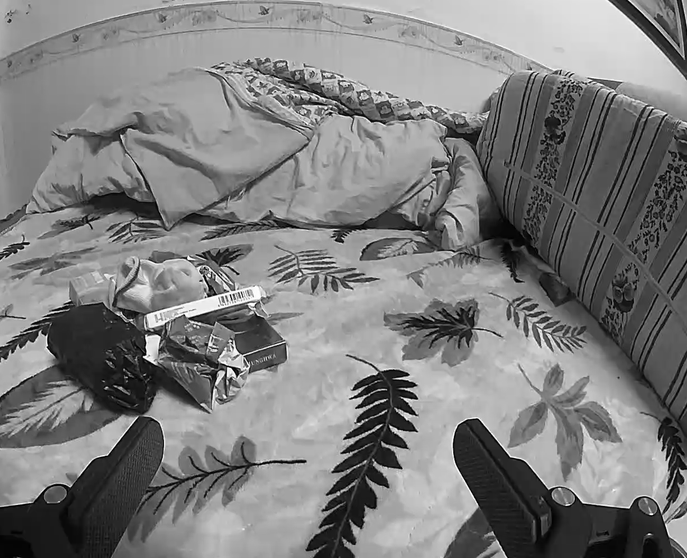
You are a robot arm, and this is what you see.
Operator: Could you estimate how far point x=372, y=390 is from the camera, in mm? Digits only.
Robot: 299
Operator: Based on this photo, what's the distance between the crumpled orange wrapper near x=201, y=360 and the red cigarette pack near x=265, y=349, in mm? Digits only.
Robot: 72
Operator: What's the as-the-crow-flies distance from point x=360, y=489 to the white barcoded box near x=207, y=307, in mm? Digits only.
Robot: 199
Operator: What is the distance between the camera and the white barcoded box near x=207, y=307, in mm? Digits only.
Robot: 295
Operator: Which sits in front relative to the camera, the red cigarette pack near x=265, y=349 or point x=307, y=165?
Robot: red cigarette pack near x=265, y=349
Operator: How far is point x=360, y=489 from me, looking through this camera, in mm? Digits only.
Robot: 205
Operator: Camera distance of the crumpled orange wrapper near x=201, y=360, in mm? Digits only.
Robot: 247
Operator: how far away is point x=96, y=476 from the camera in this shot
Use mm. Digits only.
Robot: 61
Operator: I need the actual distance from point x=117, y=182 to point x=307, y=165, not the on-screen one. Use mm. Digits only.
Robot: 381
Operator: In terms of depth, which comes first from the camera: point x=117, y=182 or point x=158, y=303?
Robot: point x=158, y=303
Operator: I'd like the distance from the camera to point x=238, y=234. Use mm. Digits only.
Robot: 597
